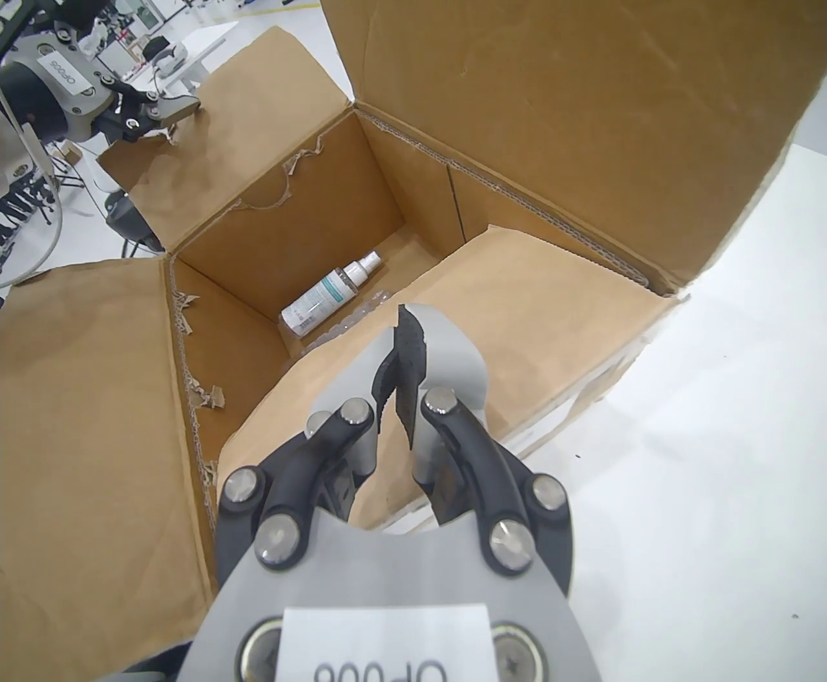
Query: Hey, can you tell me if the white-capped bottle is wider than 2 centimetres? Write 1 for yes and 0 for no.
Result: 1
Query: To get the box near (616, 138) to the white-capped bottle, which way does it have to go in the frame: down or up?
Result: Down.
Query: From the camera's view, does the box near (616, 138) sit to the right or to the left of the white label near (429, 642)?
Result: Right.
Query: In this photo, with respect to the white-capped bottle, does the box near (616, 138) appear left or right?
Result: Right.
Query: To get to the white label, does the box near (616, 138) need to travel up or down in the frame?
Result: Down.
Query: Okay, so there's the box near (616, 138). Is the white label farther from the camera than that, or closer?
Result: Closer.
